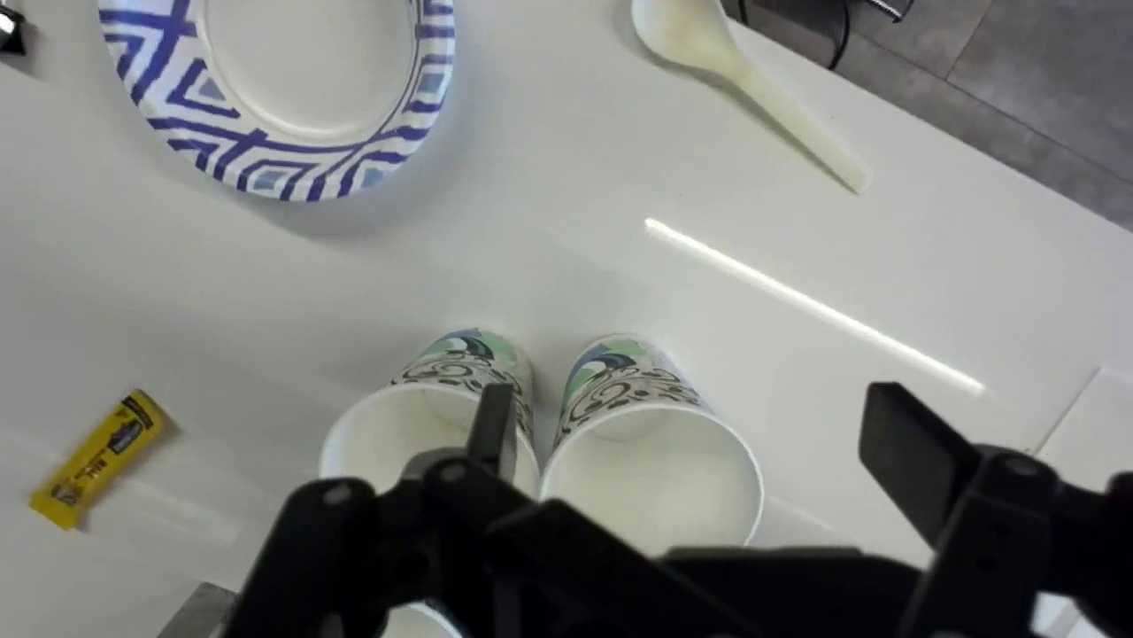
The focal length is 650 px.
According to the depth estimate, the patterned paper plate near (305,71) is twelve inches from the camera.
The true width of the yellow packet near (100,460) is one inch.
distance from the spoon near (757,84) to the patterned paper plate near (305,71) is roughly eight inches
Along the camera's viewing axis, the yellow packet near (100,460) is fifteen inches out.
